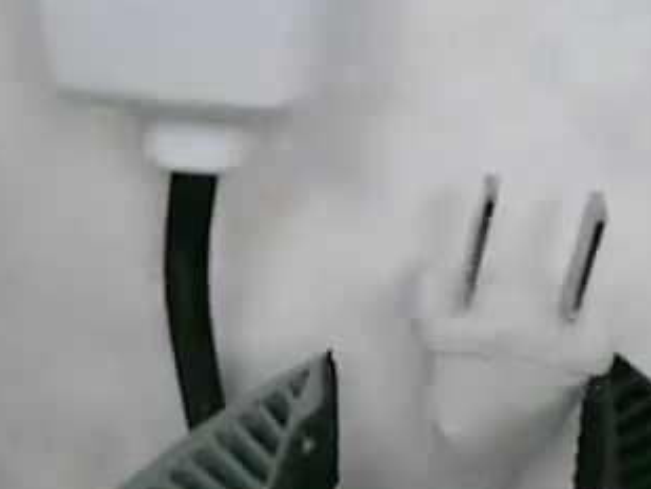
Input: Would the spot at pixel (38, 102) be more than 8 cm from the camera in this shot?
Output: yep
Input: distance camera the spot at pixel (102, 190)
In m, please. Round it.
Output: 0.13
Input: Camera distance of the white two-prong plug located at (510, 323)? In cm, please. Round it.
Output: 12
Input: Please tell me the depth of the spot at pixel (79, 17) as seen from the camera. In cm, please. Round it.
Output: 11
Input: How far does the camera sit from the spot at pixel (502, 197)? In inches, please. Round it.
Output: 5
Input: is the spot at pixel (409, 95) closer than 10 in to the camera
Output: yep
